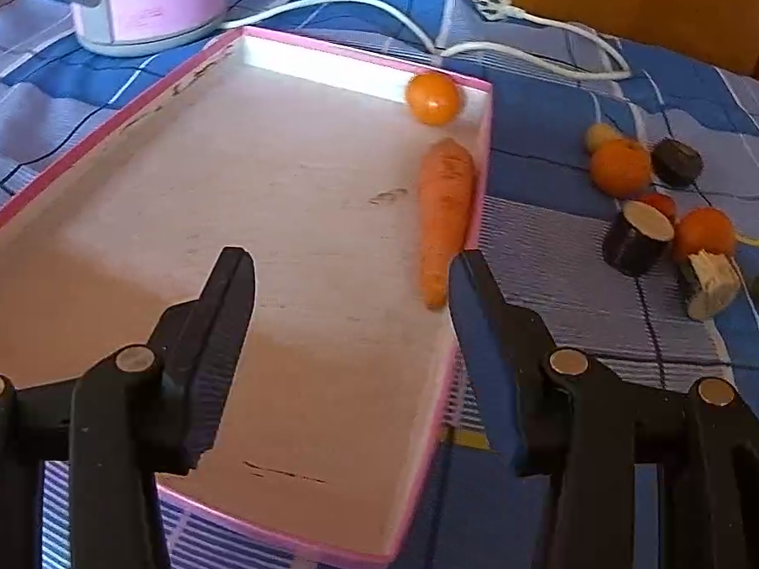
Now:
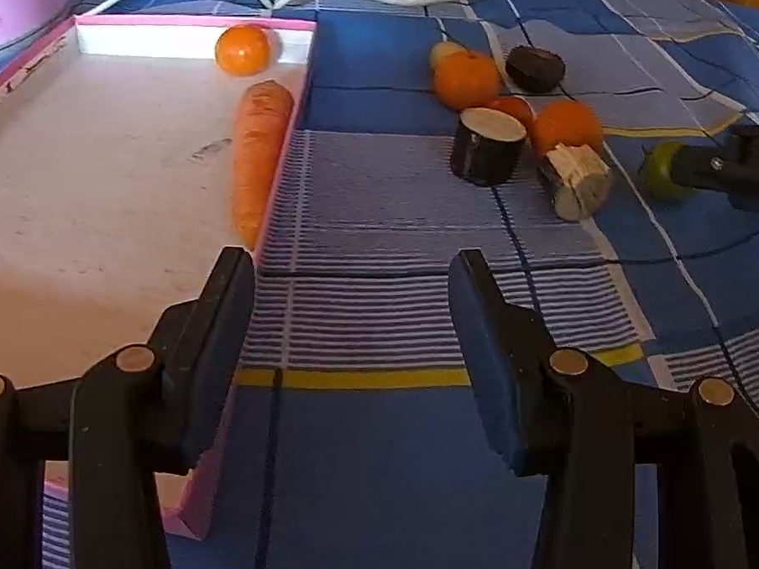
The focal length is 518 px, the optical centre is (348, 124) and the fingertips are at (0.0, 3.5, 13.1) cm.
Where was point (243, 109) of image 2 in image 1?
[431, 167]
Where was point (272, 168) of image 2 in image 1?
[463, 237]
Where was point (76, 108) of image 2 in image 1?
[244, 124]
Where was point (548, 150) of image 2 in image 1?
[691, 253]
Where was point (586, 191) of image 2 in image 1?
[716, 296]
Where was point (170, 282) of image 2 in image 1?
[352, 330]
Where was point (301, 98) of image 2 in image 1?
[485, 166]
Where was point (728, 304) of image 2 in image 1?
out of view
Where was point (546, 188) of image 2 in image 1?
[681, 286]
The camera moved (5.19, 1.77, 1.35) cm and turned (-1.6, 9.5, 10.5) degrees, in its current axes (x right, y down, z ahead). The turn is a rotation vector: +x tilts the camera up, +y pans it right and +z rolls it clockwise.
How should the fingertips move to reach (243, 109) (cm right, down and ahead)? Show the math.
In image 1: (431, 167)
Lens distortion: small
With the camera's turn undone = (431, 167) rotated by (1.6, -9.5, -10.5) degrees = (350, 144)
Disparity in x = 350 - 243 = 107 px
Pixels from centre = 350 - 348 = 2 px
Depth = (focal length · move right - pixels from centre · move ahead) / disparity = (518 · 5.19 - 2 · 1.35) / 107 = (2688.42 - 2.7) / 107 = 2685.72 / 107 = 25.1 cm
Right of the camera = (x - centre x) · depth / focal length = (243 - 348) · 25.1 / 518 = -5.1 cm
Down from the camera = (y - centre y) · depth / focal length = (109 - 124) · 25.1 / 518 = -0.7 cm
From the fingertips = (right, down, depth) - fingertips = (-5.1, -0.7, 25.1) - (0.0, 3.5, 13.1) = (-5.1, -4.2, 12.0) cm
Between the fingers? no
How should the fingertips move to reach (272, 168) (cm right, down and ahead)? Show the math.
In image 1: (463, 237)
Lens distortion: small
With the camera's turn undone = (463, 237) rotated by (1.6, -9.5, -10.5) degrees = (392, 205)
Disparity in x = 392 - 272 = 120 px
Pixels from centre = 392 - 348 = 44 px
Depth = (focal length · move right - pixels from centre · move ahead) / disparity = (518 · 5.19 - 44 · 1.35) / 120 = (2688.42 - 59.4) / 120 = 2629.02 / 120 = 21.9 cm
Right of the camera = (x - centre x) · depth / focal length = (272 - 348) · 21.9 / 518 = -3.2 cm
Down from the camera = (y - centre y) · depth / focal length = (168 - 124) · 21.9 / 518 = 1.9 cm
From the fingertips = (right, down, depth) - fingertips = (-3.2, 1.9, 21.9) - (0.0, 3.5, 13.1) = (-3.2, -1.6, 8.8) cm
Between the fingers? no
